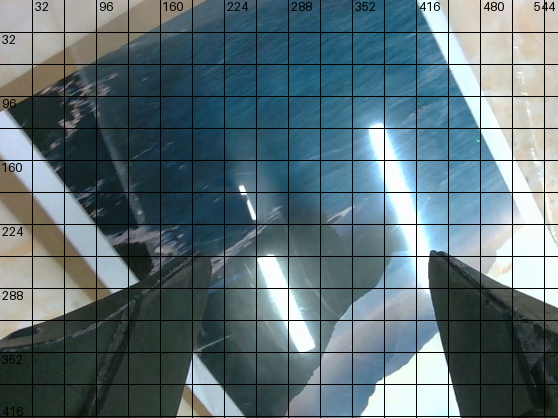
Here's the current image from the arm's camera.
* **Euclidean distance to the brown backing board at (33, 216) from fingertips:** 188 mm.
